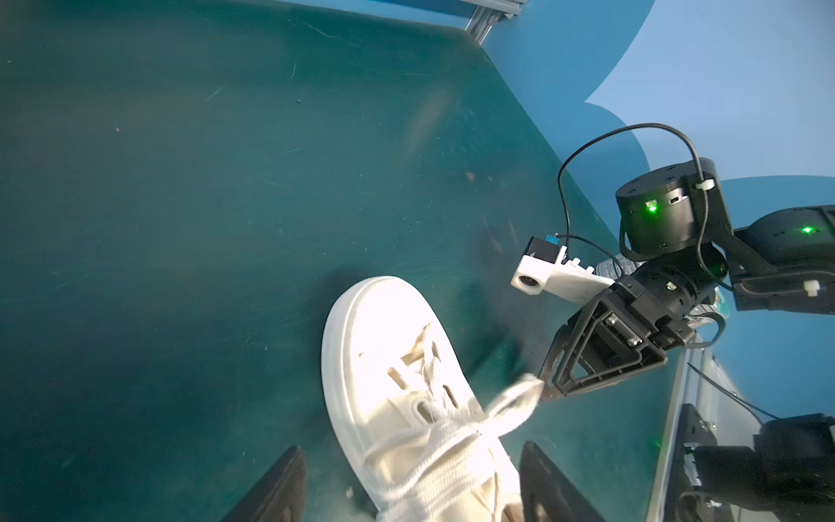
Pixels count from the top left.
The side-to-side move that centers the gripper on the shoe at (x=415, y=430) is 0.3 cm right.
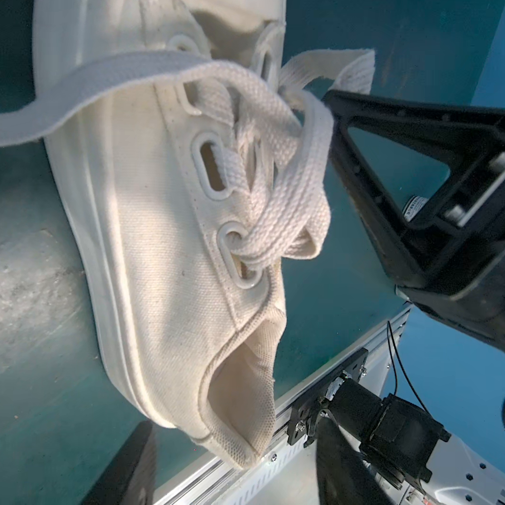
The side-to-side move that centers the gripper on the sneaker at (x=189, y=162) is 1.6 cm left.
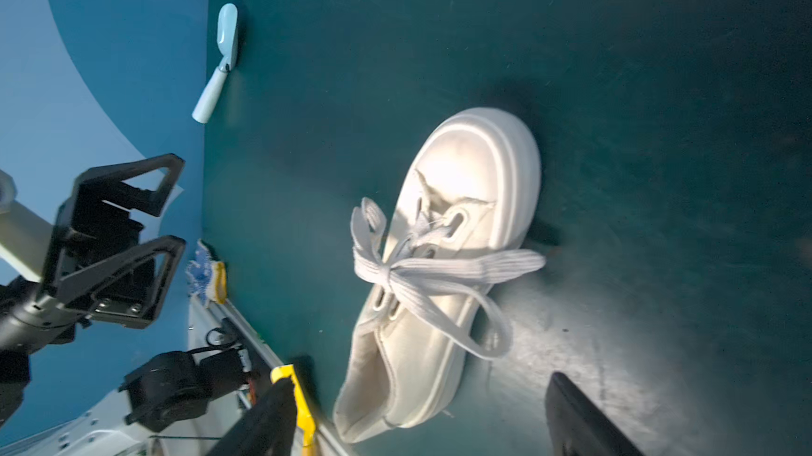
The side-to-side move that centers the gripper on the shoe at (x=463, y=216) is 3.4 cm right.
